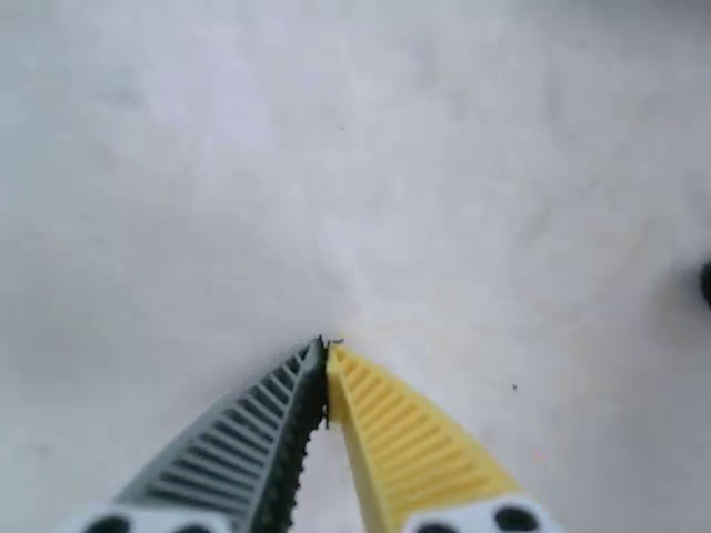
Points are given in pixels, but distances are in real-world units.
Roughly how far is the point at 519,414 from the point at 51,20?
141 millimetres

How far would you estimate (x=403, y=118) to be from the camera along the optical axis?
11.1 centimetres

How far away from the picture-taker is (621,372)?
12.7 cm

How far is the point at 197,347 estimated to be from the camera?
4.89 inches

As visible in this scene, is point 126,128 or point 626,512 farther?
point 626,512

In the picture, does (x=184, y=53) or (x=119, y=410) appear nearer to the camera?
(x=184, y=53)

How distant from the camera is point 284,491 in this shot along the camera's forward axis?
86mm

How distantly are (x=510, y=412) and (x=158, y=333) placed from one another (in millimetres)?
91

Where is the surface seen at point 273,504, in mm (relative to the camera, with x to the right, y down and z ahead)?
(-13, 38, 80)

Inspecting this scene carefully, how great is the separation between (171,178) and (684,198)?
0.385 ft

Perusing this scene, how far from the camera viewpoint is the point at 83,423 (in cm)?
12.9

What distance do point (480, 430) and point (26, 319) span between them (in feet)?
0.382

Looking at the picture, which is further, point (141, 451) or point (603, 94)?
point (141, 451)

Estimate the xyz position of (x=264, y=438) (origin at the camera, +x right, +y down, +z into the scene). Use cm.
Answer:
(-1.7, 3.1, 9.3)

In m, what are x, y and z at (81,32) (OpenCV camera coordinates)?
(-0.058, -0.050, 0.106)

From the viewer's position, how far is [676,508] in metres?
0.137

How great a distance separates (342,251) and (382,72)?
4.0 centimetres

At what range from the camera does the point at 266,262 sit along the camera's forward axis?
0.390 feet

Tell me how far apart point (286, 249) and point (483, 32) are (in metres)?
0.064

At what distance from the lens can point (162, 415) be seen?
0.422 ft

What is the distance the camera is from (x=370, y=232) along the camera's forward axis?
0.117 meters
